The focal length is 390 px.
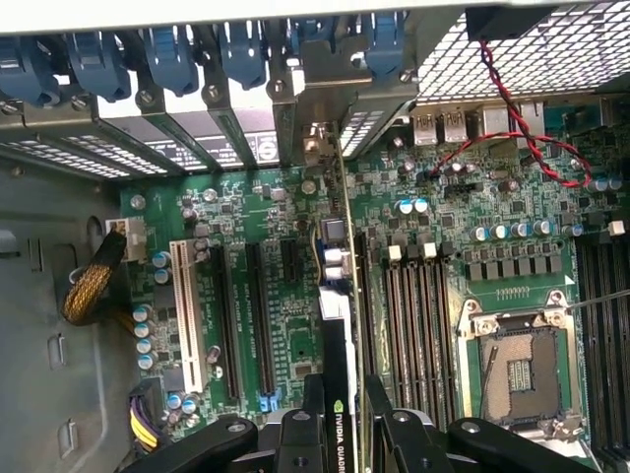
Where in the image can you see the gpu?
(337, 316)

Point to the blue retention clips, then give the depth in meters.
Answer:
[177,55], 0.105 meters

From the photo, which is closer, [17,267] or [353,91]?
[353,91]

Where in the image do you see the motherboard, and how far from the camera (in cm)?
[286,287], 23.3 cm

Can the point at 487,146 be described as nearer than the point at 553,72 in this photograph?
No

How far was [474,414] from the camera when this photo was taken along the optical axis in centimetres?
23.9

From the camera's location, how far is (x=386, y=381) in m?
0.23

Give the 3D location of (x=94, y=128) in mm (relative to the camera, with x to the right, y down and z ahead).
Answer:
(-72, -37, 125)

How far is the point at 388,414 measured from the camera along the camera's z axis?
104 millimetres

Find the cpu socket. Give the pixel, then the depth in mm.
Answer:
[517,371], 240 mm

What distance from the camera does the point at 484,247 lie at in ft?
0.79

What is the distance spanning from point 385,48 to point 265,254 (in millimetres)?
146

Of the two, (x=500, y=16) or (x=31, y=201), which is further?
(x=31, y=201)

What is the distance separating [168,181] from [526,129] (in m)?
0.18

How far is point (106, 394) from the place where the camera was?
0.20 m

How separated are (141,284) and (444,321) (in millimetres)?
183

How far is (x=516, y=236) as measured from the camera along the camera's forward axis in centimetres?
24.1

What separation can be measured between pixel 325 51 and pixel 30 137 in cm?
10.0

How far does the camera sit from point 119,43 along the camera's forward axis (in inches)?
4.29

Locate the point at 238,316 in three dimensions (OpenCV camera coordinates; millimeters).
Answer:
(-45, 45, 231)

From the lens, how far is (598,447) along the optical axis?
24.4 cm
